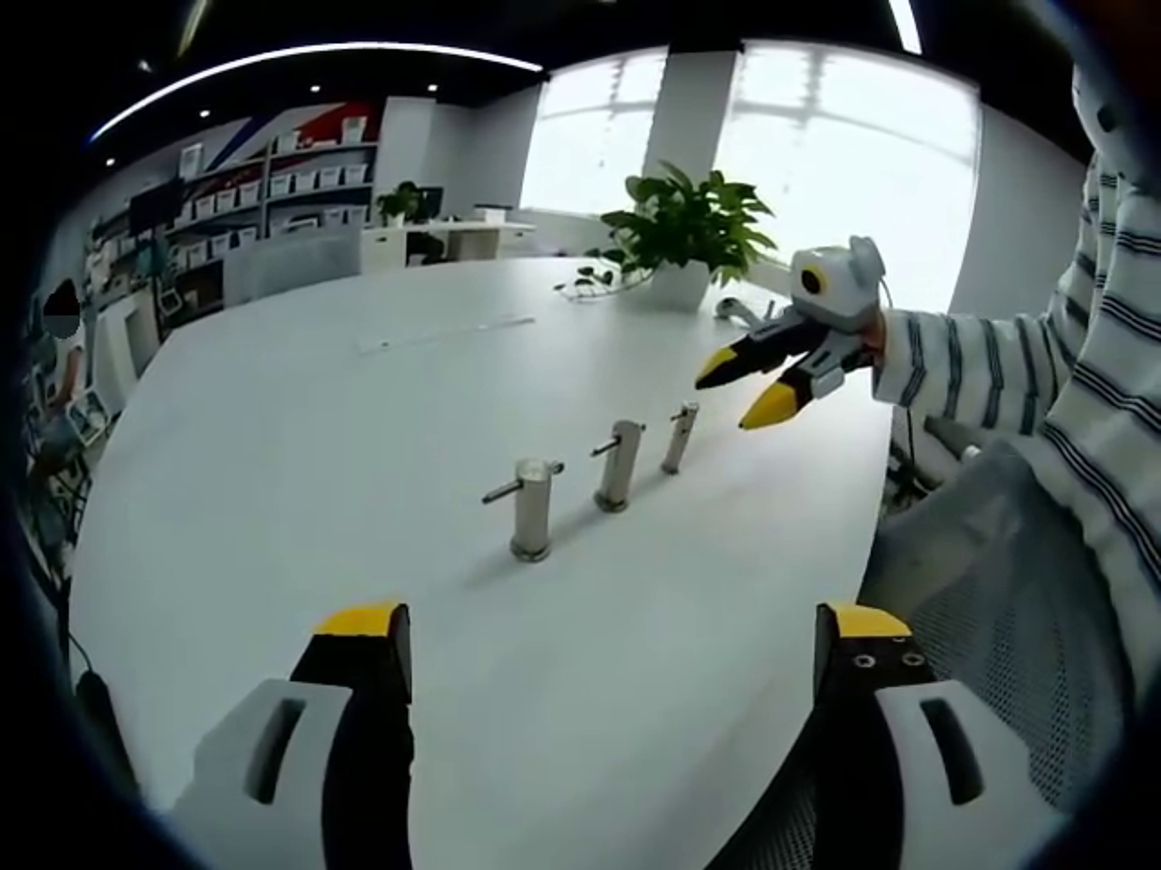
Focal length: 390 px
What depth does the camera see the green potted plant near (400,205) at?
~94.8 in.
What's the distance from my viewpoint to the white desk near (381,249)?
~86.4 in.
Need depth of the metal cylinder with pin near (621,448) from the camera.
~9.8 in.
